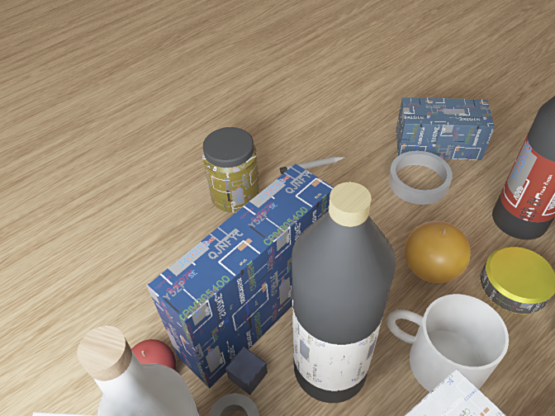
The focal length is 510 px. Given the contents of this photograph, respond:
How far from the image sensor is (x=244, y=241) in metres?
0.525

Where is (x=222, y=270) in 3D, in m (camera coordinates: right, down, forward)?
(-0.055, 0.062, 0.503)

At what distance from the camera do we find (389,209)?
76.8 cm

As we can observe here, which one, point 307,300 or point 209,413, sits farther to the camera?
point 209,413

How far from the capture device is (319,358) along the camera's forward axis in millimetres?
501

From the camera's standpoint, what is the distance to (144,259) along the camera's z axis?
0.722m

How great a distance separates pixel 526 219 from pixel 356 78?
0.427m

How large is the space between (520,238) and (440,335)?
0.668 ft

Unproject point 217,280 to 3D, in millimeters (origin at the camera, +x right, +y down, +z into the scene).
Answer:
(-59, 71, 496)

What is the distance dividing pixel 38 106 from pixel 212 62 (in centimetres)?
34.8

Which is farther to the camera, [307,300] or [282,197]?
[282,197]

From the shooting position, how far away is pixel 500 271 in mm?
651

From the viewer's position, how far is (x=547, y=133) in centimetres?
59.7

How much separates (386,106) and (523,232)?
332 millimetres

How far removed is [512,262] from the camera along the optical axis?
66.0cm

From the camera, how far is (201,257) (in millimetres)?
514

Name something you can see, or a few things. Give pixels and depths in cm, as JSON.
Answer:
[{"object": "box", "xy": [238, 275], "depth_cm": 50.2}, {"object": "can", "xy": [519, 280], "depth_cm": 64.3}]
